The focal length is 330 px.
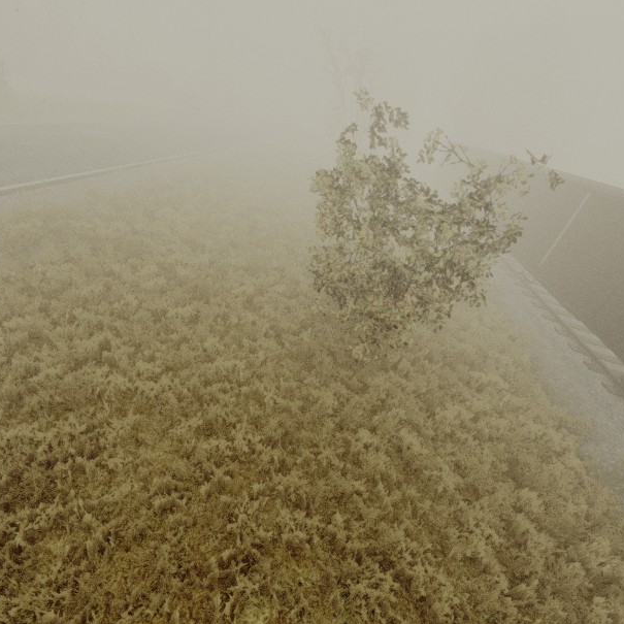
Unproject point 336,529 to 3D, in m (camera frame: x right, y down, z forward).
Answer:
(0.38, 3.36, 5.09)

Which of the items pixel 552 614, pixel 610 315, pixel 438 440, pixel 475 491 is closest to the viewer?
pixel 552 614

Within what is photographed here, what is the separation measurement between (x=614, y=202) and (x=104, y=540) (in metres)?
15.8

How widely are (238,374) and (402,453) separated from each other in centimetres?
393

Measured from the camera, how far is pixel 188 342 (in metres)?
8.02

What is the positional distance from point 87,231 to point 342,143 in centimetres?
810

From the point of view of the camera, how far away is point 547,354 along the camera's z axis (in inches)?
437

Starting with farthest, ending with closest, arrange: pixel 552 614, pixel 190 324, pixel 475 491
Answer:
pixel 190 324 → pixel 475 491 → pixel 552 614

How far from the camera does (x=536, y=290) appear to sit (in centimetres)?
1586

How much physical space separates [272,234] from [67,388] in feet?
31.9

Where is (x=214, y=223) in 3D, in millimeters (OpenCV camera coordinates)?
(-4237, -3838, 14299)

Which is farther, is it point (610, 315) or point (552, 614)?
point (610, 315)

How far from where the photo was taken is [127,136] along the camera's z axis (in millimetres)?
21654

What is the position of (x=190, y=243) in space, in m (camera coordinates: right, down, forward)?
(-4.42, -2.48, 12.03)

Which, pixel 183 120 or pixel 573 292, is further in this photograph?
pixel 183 120

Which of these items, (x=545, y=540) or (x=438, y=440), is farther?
(x=438, y=440)

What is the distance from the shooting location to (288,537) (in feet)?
16.0

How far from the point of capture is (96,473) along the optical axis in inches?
197

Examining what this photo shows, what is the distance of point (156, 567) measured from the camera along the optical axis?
4.30 metres

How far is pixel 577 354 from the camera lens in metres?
11.3

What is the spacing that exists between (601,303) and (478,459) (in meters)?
7.43

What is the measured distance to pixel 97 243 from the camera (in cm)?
1031
